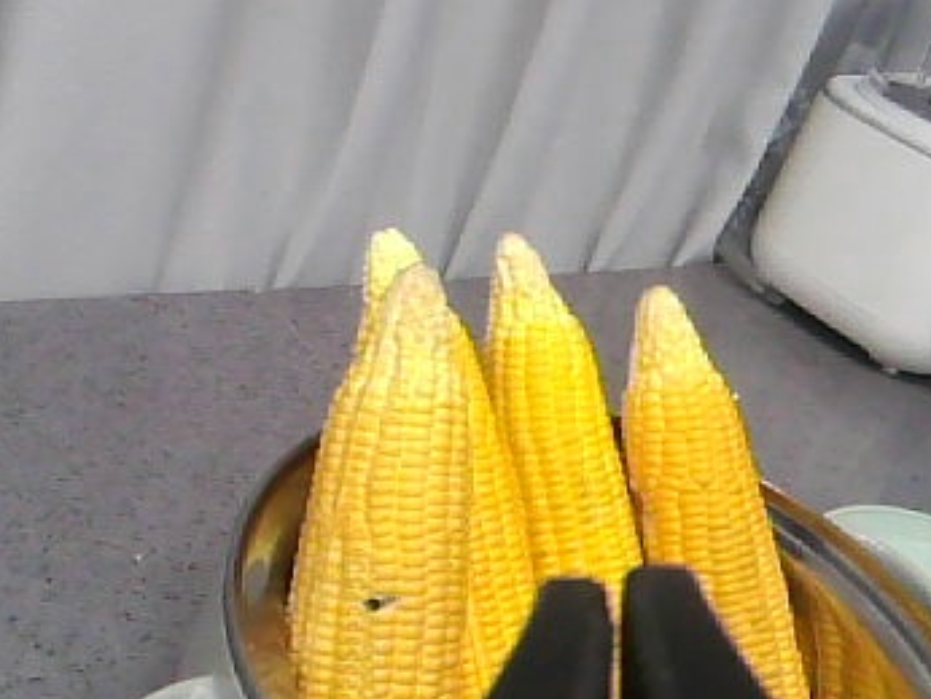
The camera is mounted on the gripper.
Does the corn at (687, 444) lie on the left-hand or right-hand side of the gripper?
I'd say right.
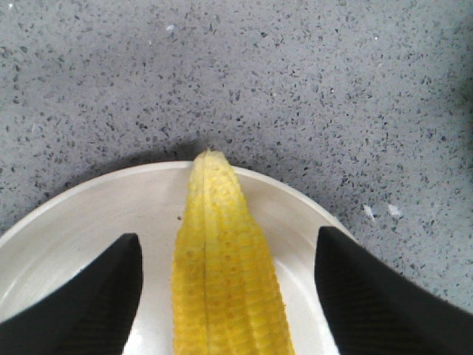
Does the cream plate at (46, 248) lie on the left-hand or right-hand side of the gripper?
I'd say left.
